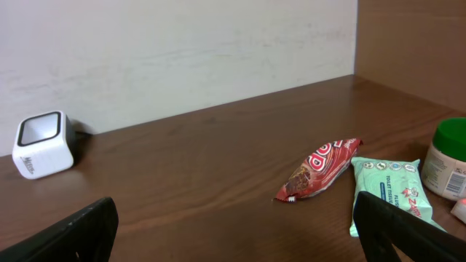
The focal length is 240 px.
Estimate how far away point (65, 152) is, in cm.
43.8
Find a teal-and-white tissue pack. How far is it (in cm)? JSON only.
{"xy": [390, 191], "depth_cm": 28.3}
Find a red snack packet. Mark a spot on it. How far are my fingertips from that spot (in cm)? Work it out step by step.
Where the fingertips would meet: pixel (230, 216), depth ≈ 9.5 cm
Red snack packet: pixel (319, 169), depth ≈ 34.6 cm
Forward = object depth − fingertip depth = 34.6 − 9.5 = 25.1 cm
Right of the fingertips ≈ 13.0 cm
Down from the fingertips ≈ 2.3 cm
Distance = √(forward² + right² + down²) = √(25.1² + 13.0² + 2.3²) = 28.4 cm
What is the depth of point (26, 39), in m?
0.461
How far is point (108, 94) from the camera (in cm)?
54.7
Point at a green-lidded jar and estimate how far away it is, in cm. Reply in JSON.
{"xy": [448, 158], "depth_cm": 26.8}
